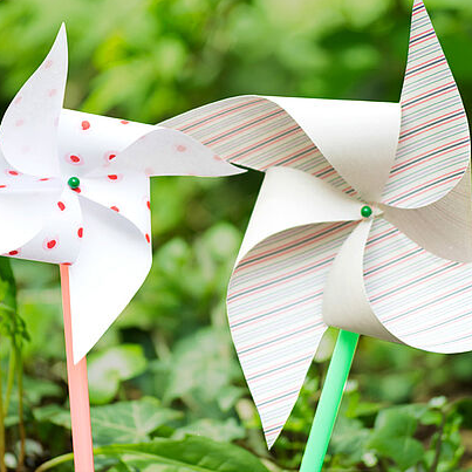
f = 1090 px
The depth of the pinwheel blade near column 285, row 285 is 385 mm.
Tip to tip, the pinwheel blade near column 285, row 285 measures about 96 mm.
